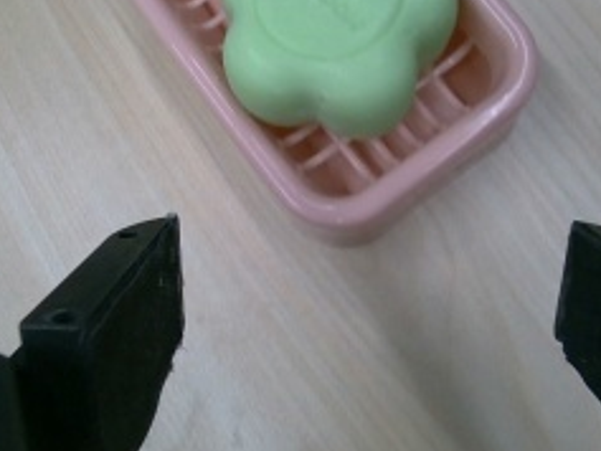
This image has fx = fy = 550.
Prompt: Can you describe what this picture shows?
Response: A green flower-shaped soap sits in a pink slatted dish on a pale wood-grain surface, with black gripper fingers at the left and right edges.

Prompt: What's the z-distance of the pink slatted dish at [490, 107] from the camera? Tell me briefly.
Response: 148 mm from the camera.

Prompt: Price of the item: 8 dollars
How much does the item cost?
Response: The item costs 8 dollars.

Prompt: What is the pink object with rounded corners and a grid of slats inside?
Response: It looks like a soap dish.

Prompt: What's the depth of the point at [351, 34] in this frame? Tell me briefly.
Response: 134 mm from the camera.

